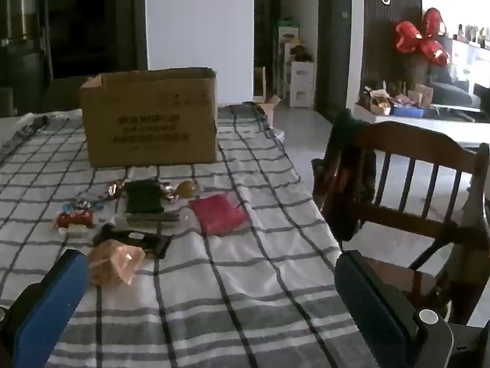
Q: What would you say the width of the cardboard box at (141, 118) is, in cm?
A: 23
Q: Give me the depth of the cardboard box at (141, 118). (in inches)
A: 19
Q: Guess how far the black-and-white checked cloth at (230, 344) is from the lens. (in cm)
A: 21
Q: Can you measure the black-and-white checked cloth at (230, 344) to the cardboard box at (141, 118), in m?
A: 0.37
